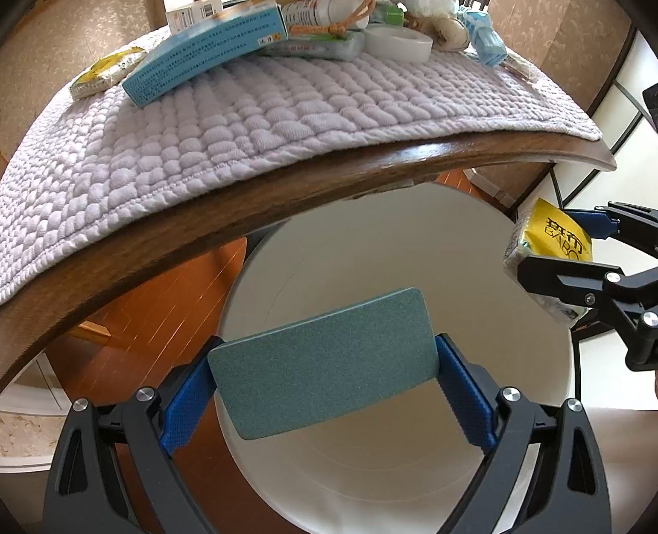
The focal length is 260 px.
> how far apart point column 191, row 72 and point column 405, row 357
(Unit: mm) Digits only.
170
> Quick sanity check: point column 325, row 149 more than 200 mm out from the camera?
No
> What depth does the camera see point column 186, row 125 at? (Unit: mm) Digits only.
88
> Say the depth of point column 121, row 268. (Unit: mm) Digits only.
72
